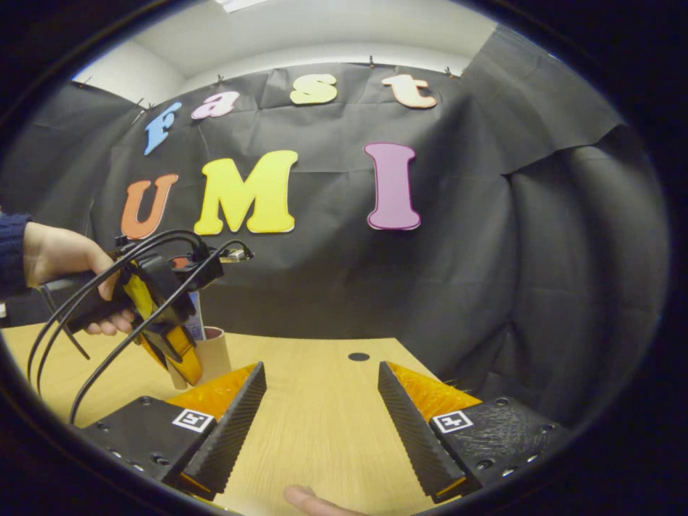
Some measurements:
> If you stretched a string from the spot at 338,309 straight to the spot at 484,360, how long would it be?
approximately 21.7in
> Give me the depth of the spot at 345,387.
approximately 14.7in
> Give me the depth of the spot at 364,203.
approximately 25.0in
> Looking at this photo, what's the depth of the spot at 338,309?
approximately 25.8in
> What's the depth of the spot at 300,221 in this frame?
approximately 25.6in
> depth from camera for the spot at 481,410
approximately 2.5in
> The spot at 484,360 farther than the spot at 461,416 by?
approximately 21.6in
